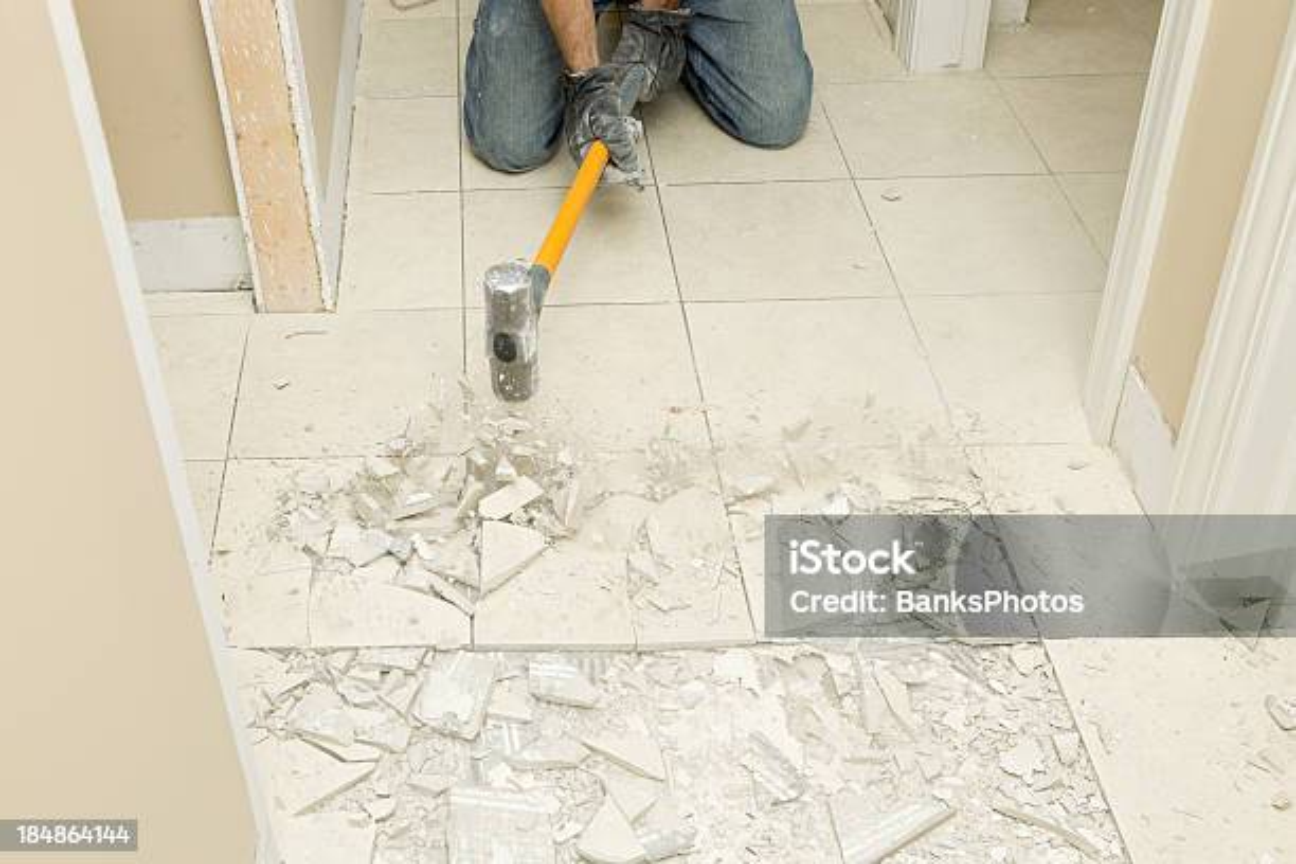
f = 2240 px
Where along the depth axis is the sledgehammer at (x=532, y=278), counting from the camera?
[A] 456 centimeters [B] 298 centimeters
B
I want to know how far the work glove at (x=602, y=119) is from the camera.
[A] 333 centimeters [B] 211 centimeters
A
What is the distance between point (x=1172, y=411) and the work glove at (x=602, y=119), measured point to point?
[A] 100 centimeters [B] 145 centimeters
A
How far away does the broken tile piece at (x=382, y=617) sit from the point where this was shot?
[A] 70 centimeters [B] 138 centimeters [C] 274 centimeters
C
